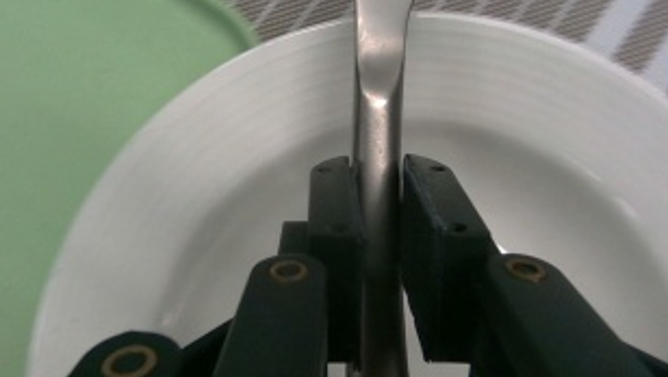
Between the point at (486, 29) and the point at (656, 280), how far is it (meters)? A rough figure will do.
0.09 m
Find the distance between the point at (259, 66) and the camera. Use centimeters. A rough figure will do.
14 cm
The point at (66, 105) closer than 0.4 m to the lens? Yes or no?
yes
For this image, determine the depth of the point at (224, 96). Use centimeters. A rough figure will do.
14 cm
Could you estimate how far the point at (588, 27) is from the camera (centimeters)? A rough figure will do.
17 cm
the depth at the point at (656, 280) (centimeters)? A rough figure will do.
13 cm
